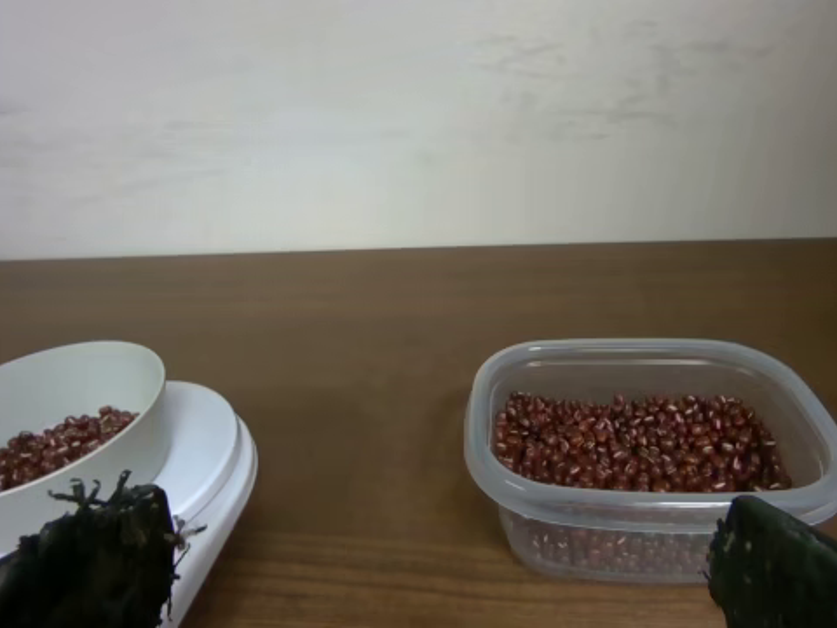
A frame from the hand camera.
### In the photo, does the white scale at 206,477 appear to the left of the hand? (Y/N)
Y

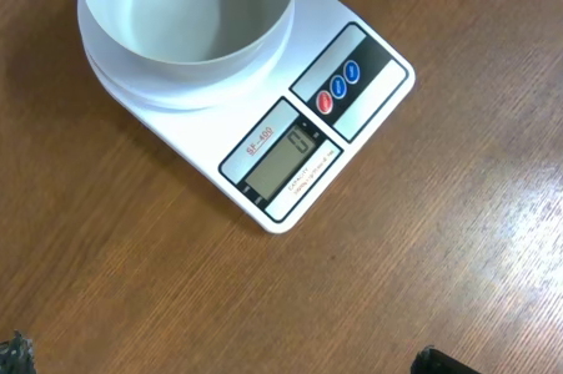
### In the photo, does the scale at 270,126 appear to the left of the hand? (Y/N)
N

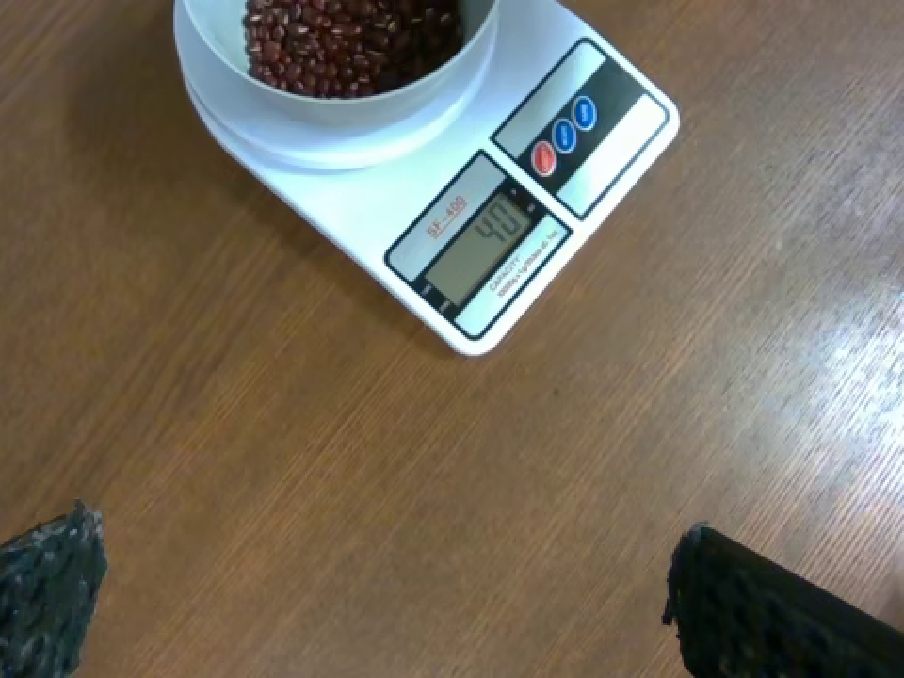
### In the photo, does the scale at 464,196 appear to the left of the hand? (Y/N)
N

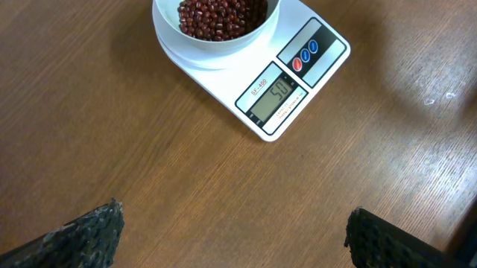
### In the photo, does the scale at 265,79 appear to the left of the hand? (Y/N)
N

